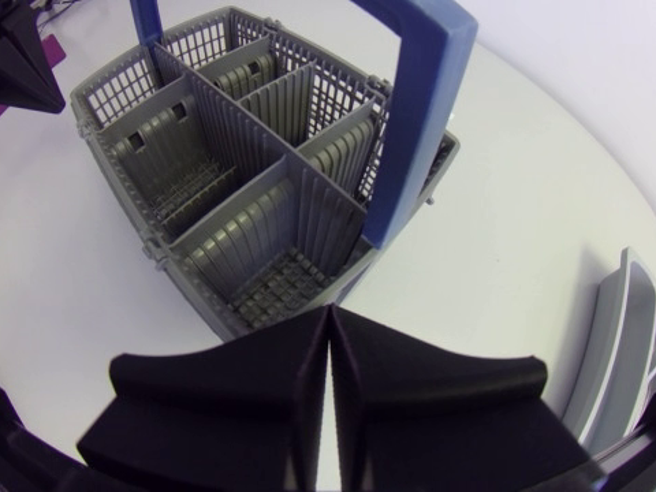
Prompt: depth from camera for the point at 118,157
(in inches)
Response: 6.0 inches

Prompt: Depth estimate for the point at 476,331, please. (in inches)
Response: 9.2 inches

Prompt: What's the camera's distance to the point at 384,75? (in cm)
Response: 34.5 centimeters

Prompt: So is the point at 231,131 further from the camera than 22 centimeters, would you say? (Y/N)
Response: N

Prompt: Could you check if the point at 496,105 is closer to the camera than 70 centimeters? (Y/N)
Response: Y

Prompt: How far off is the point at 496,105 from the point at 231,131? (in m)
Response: 0.373 meters

